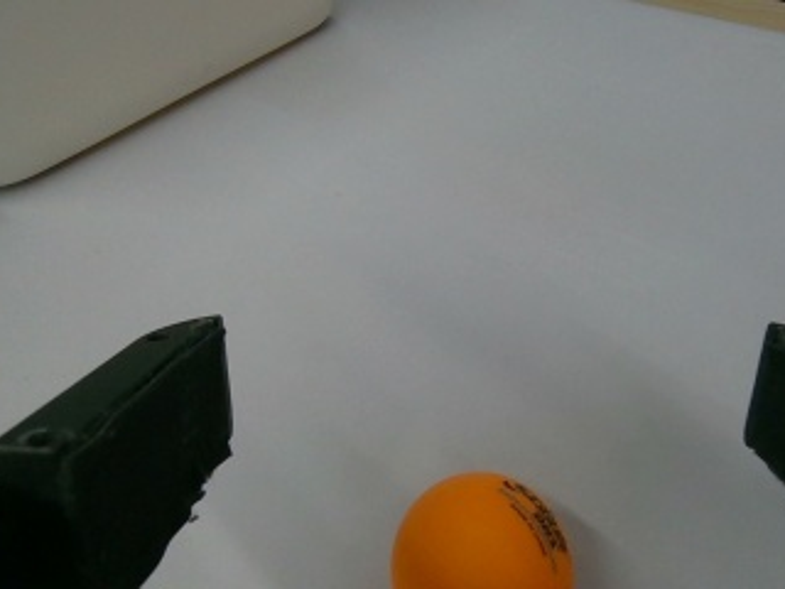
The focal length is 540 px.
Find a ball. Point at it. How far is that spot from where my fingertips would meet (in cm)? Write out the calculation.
Where the fingertips would meet: pixel (475, 325), depth ~ 11.2 cm
Ball: pixel (482, 536), depth ~ 10.8 cm
Ahead = object depth - fingertip depth = 10.8 - 11.2 = -0.4 cm
Right of the fingertips ~ 0.1 cm
Down from the fingertips ~ 4.2 cm
Total distance = sqrt(ahead**2 + right**2 + down**2) = sqrt((-0.4)**2 + 0.1**2 + 4.2**2) = 4.2 cm
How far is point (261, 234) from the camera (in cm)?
22.4
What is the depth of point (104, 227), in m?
0.24
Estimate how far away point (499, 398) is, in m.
0.17
